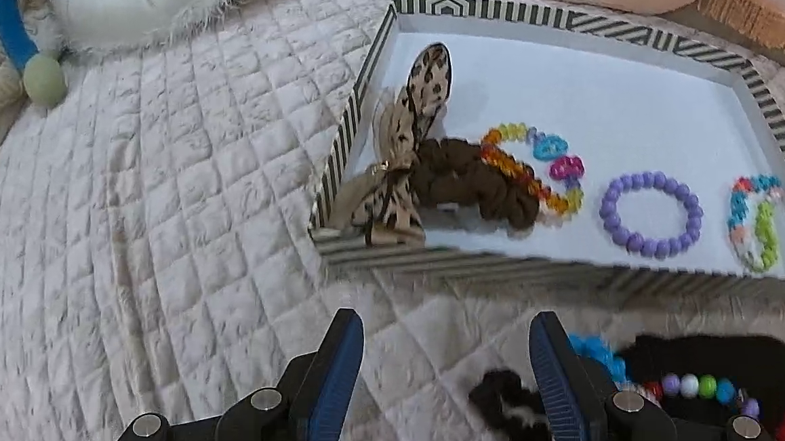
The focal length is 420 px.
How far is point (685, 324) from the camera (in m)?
0.201
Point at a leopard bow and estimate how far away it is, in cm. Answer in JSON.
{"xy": [375, 203], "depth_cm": 18.0}
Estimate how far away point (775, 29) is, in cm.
32.3
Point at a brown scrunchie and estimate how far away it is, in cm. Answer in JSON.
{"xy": [451, 173], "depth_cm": 21.8}
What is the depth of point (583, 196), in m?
0.242
